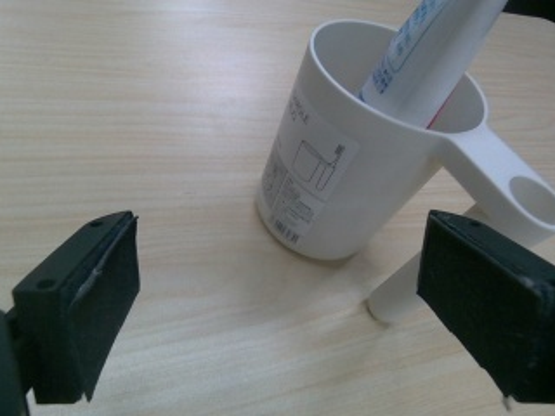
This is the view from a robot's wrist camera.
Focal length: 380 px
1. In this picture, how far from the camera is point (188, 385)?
6.0 in
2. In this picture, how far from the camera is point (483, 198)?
5.0 in
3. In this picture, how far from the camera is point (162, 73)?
10.4 in
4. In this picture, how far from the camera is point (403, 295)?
6.9 in
